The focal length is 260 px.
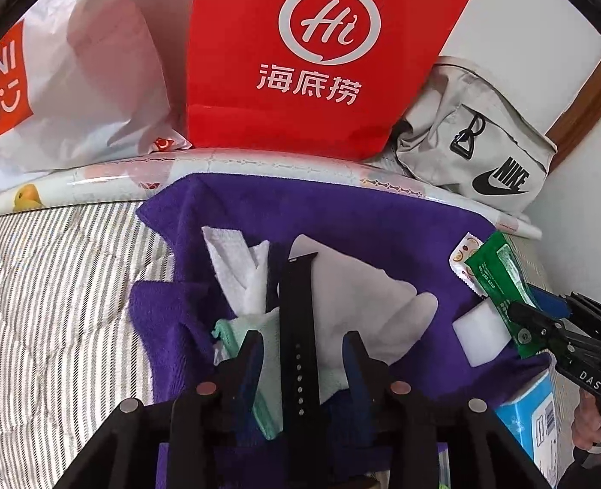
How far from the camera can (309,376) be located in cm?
12.8

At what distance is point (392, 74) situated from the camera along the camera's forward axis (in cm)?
20.8

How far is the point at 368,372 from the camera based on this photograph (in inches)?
3.31

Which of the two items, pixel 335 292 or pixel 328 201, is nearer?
pixel 335 292

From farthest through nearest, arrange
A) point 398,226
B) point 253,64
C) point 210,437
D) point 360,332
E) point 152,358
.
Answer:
point 398,226
point 253,64
point 360,332
point 152,358
point 210,437

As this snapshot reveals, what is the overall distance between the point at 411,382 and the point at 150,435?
18.2cm

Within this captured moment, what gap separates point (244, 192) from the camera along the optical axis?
19.5cm

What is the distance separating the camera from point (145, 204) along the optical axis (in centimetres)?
17.2

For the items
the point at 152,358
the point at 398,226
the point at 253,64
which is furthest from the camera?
the point at 398,226

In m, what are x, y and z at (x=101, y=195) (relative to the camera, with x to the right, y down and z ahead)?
(-0.168, -0.046, 0.175)

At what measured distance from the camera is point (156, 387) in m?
0.11

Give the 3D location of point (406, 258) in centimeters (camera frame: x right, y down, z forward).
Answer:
(10.3, 1.2, 24.1)

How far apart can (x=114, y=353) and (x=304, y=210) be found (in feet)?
0.59

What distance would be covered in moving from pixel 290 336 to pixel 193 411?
88 mm

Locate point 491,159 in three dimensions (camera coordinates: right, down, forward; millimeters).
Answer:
(251, -120, 270)

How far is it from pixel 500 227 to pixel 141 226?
1.519 ft

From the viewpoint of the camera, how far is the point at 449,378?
0.18 metres

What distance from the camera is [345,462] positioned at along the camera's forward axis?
0.12 m

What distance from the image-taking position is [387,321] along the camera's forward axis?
0.506 ft

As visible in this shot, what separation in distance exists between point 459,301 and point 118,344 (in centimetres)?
30.4

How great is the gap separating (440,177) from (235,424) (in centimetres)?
33.8

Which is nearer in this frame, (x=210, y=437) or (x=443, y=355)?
(x=210, y=437)

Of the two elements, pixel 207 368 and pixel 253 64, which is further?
pixel 253 64
